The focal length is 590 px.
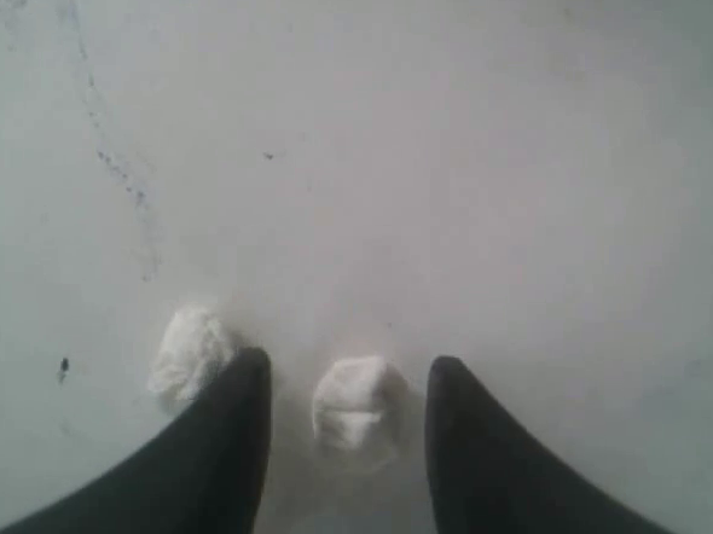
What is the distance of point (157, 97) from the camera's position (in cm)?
13.4

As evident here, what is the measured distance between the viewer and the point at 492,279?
13.5cm

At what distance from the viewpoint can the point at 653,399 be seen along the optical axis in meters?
0.135

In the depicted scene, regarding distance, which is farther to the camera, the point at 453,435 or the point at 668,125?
the point at 668,125

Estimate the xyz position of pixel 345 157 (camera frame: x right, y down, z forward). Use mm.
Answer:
(-3, -25, 134)

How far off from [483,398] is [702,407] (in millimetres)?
66

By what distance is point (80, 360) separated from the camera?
13.6cm

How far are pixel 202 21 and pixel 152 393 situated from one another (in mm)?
85

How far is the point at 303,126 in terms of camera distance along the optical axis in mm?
134

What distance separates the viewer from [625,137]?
0.436 feet

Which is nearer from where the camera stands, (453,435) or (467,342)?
(453,435)

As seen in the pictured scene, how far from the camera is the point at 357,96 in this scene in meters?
0.134

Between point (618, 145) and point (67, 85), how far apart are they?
12.5 centimetres

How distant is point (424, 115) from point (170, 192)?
0.060m

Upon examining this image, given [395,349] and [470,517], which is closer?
[470,517]

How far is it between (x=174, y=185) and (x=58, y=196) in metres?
0.026

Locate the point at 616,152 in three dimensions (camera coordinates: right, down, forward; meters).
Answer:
(0.058, -0.026, 0.133)

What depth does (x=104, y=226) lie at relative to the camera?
0.443ft

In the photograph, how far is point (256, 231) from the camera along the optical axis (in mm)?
135

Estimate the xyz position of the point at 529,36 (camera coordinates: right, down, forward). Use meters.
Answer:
(0.039, -0.052, 0.132)

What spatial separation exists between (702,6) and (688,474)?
0.340 ft
